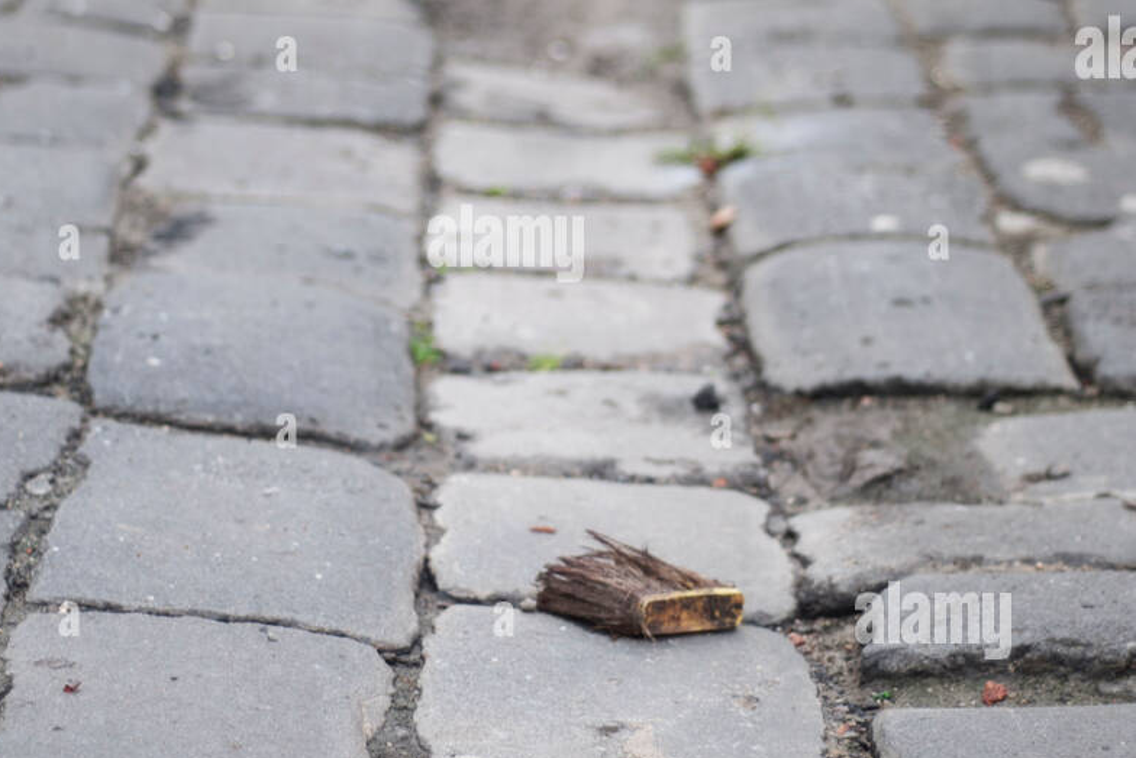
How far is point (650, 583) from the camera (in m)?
3.157
